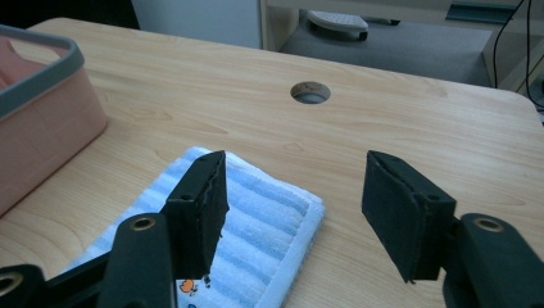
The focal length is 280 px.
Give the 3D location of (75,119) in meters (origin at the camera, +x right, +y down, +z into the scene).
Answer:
(-0.186, -0.033, 0.263)

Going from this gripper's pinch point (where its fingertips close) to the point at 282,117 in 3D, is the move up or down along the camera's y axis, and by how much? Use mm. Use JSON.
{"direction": "up", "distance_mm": 50}

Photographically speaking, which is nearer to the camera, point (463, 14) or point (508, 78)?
point (463, 14)

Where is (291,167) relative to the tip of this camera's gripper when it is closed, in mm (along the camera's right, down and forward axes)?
(11, 4, 148)

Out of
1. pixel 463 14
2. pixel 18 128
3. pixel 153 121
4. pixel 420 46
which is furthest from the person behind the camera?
pixel 420 46

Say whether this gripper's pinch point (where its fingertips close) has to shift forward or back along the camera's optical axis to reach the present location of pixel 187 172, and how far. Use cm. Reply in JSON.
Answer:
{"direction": "back", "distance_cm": 2.6}

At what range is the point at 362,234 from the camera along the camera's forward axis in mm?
212

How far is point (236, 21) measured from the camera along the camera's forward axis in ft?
4.525

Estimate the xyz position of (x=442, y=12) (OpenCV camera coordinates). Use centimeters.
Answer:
(66.0, -55.0, 106.4)

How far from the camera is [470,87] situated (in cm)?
34.0

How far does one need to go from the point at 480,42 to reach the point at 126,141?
2.000 metres

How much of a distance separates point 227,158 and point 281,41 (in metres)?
1.561

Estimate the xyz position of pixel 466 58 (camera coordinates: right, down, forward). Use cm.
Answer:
(105.6, -52.0, 149.0)

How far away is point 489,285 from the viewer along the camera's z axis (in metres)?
0.050

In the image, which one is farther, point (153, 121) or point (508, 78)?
point (508, 78)

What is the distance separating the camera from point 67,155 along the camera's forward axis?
267mm

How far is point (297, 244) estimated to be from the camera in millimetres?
187

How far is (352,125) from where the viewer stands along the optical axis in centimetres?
29.9

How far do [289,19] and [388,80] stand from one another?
4.902 ft

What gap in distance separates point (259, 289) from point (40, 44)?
0.317m

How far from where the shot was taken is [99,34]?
19.03 inches

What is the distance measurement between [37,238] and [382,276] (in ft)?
0.859

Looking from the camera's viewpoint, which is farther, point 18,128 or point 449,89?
point 449,89

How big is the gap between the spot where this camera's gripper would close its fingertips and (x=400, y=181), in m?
0.043

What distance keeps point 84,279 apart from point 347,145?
248 millimetres

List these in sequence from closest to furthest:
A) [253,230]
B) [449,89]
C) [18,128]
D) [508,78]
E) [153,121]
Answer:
[253,230], [18,128], [153,121], [449,89], [508,78]

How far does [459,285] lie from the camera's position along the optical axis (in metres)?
0.065
